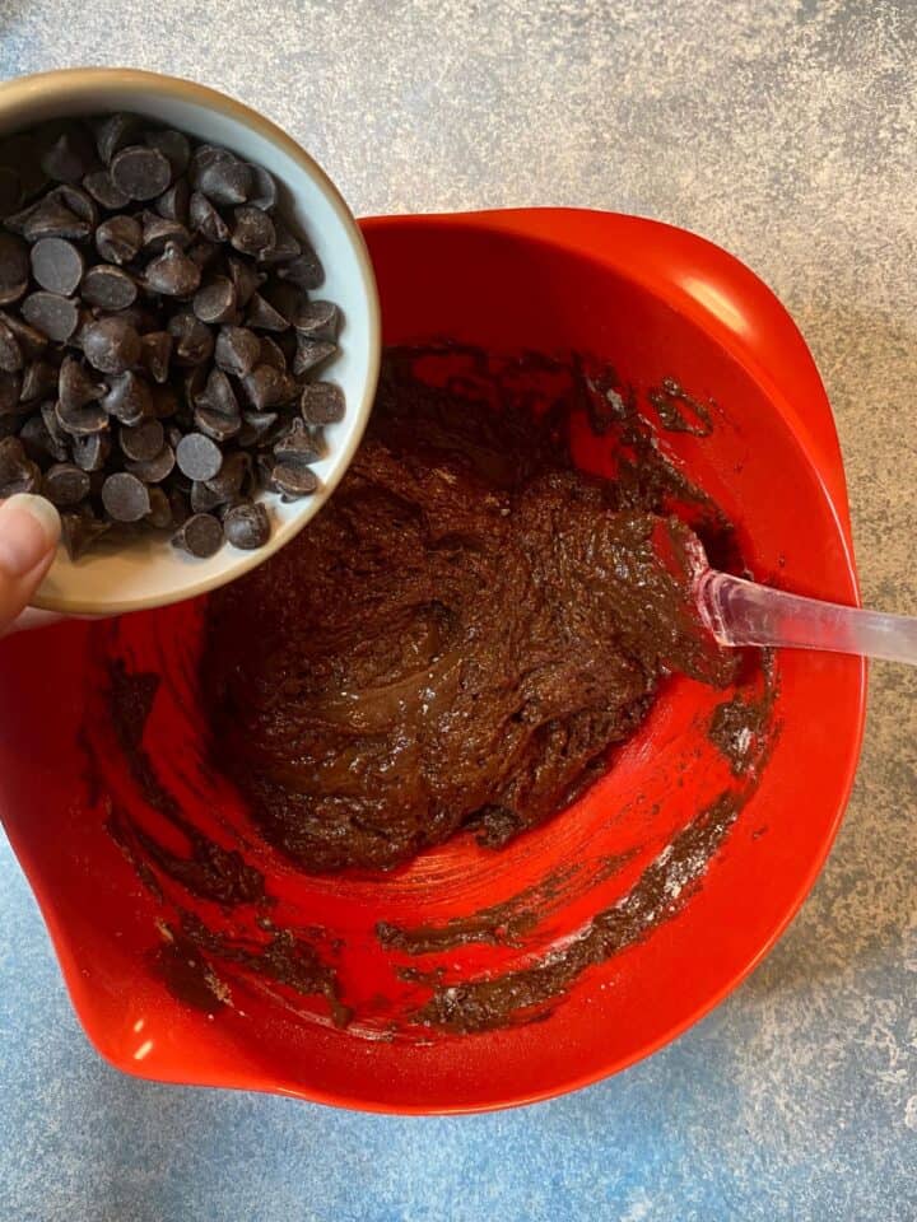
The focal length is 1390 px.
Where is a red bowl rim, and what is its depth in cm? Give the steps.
Position in the image: (825, 475)
Edge pixels: (341, 1105), (743, 265)
Size in the image = √((743 - 341)² + (1105 - 265)²) = 931 px
Actual size ≈ 25.0 cm
Distance from the camera = focal length · actual size / size in the image = 1390 · 25.0 / 931 = 37.3 cm
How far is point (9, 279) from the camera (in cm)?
33.5
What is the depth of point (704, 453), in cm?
42.1
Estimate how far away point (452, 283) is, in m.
0.41
